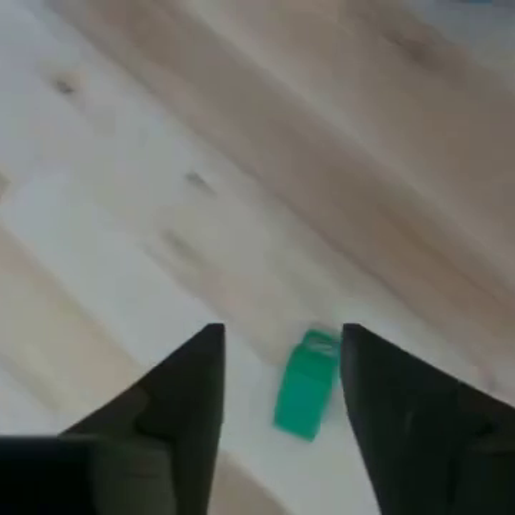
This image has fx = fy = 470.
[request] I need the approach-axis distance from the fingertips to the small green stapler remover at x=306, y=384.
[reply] 0.04 m
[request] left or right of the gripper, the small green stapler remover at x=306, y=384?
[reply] right
